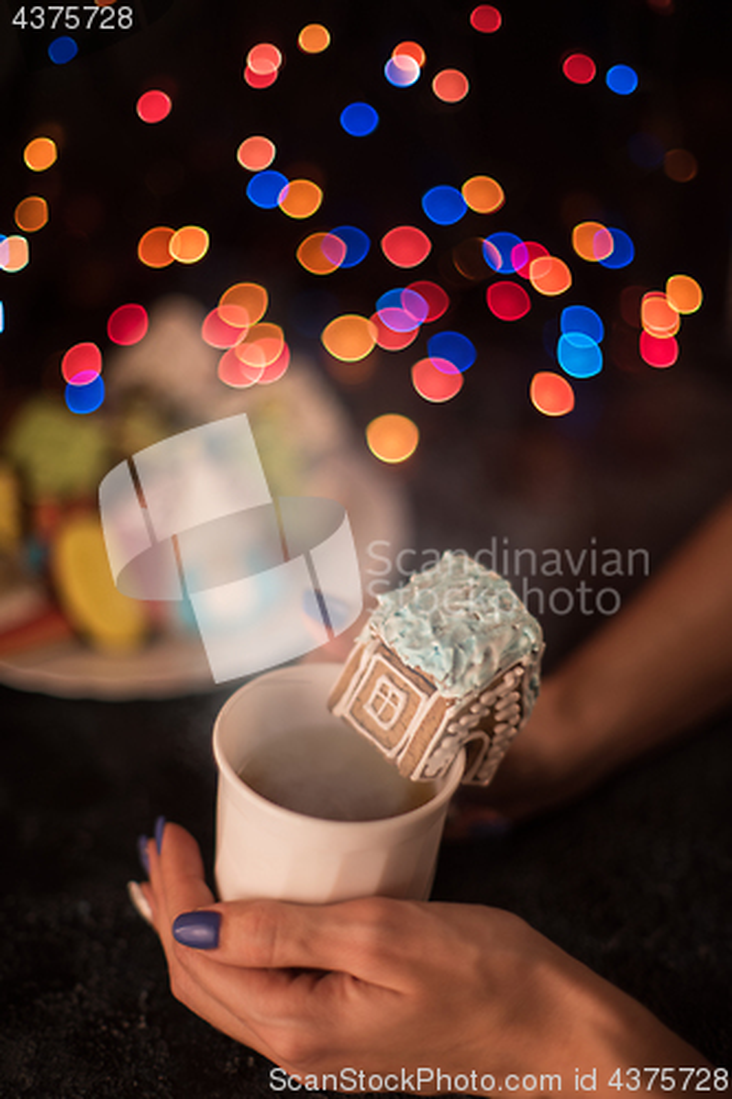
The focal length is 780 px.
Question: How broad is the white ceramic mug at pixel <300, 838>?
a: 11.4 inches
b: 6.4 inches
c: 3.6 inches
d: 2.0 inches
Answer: c

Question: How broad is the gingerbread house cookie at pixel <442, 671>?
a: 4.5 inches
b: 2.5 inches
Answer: b

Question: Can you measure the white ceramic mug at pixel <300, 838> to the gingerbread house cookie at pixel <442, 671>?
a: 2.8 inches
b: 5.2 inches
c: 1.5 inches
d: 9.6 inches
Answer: a

